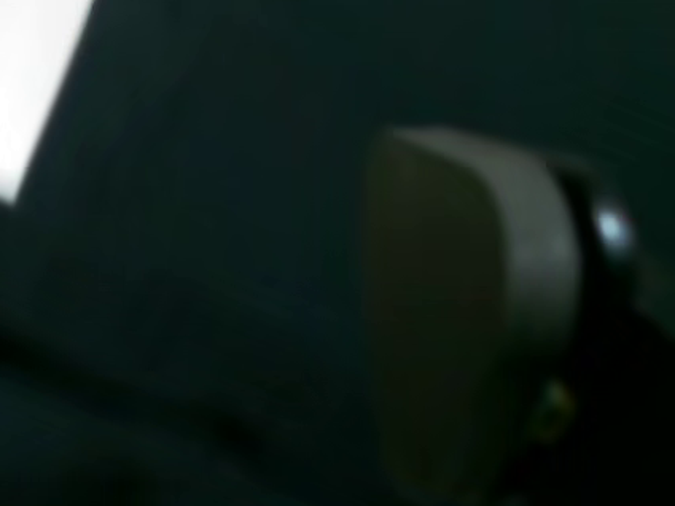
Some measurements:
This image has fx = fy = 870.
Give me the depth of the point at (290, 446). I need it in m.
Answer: 0.219 metres
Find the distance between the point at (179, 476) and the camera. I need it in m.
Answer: 0.203 metres
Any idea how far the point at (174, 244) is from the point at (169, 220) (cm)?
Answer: 0.7 centimetres
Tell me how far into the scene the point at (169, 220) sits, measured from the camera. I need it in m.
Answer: 0.221 metres
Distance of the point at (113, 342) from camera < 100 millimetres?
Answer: No
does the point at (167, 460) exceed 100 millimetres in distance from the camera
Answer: Yes
